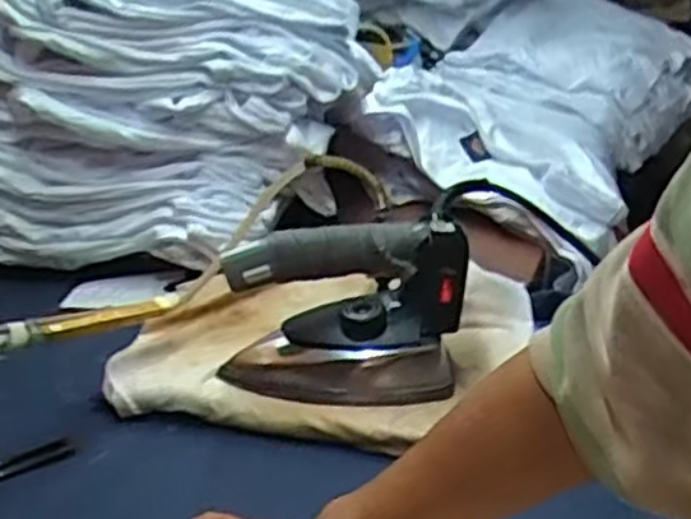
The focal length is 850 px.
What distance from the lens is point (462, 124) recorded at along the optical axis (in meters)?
1.048

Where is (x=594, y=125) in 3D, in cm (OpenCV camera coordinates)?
(36.8, -19.7, 127.4)

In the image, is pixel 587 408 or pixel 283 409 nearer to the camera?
pixel 587 408

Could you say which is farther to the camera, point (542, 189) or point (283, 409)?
point (542, 189)

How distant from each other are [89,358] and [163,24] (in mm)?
351

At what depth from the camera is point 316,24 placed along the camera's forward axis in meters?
0.908

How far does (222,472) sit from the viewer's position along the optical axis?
0.674 m

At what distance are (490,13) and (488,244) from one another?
0.768 metres

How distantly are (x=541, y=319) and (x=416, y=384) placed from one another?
0.571 ft

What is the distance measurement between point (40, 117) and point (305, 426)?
473 millimetres

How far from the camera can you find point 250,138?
90.3 centimetres

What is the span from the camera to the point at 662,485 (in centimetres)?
37.1

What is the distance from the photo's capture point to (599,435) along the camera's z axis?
1.295 ft

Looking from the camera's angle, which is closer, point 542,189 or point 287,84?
point 287,84

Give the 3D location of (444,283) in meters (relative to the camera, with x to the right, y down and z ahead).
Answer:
(0.077, 0.019, 0.667)

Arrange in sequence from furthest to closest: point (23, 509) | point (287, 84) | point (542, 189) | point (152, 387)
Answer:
point (542, 189) > point (287, 84) > point (152, 387) > point (23, 509)

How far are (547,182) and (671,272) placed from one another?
62.5 cm

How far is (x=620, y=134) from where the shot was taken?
4.275ft

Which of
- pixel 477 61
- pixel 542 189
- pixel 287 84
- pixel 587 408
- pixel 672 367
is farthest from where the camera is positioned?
pixel 477 61

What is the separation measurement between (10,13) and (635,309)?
77.9 centimetres

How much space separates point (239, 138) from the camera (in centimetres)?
90.2

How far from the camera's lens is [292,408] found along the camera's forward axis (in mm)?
688

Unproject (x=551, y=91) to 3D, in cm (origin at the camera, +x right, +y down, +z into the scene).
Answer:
(31.6, -25.7, 132.8)
